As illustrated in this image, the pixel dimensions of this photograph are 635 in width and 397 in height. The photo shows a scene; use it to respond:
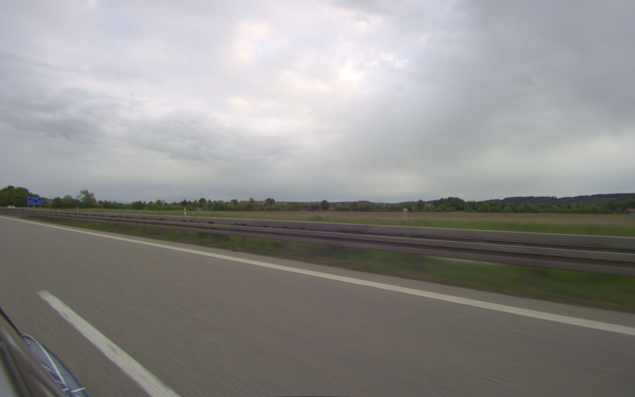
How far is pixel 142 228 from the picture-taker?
17703 mm

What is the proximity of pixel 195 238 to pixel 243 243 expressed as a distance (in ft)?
9.14

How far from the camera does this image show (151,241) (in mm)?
12955

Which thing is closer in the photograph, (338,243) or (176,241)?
(338,243)

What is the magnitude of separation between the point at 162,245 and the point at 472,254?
10163 millimetres

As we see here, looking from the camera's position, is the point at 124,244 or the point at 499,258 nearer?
the point at 499,258

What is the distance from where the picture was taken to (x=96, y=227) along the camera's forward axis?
20.8 metres

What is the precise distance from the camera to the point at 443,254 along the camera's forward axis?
243 inches

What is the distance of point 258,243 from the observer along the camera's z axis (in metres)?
11.5

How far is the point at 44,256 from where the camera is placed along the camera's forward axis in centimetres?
952

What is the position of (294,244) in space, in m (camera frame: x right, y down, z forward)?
(-0.60, 1.49, 10.68)

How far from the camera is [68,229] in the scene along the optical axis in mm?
20135

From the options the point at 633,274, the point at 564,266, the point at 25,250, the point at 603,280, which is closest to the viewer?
the point at 633,274

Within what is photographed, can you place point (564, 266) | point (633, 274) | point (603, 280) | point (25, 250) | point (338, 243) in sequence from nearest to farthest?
point (633, 274) < point (564, 266) < point (603, 280) < point (338, 243) < point (25, 250)

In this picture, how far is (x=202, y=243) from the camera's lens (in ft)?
37.3

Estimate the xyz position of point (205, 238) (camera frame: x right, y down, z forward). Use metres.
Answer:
(-4.22, 1.57, 12.98)

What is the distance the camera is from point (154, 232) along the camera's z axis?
54.2 ft

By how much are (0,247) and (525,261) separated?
16.0 metres

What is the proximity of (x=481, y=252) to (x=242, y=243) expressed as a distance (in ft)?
24.7

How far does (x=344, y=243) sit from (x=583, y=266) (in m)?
4.33

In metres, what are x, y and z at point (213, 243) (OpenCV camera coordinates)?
(-3.46, 1.57, 11.56)

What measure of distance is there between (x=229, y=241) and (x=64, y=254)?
4714 mm

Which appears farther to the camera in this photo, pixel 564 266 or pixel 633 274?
pixel 564 266
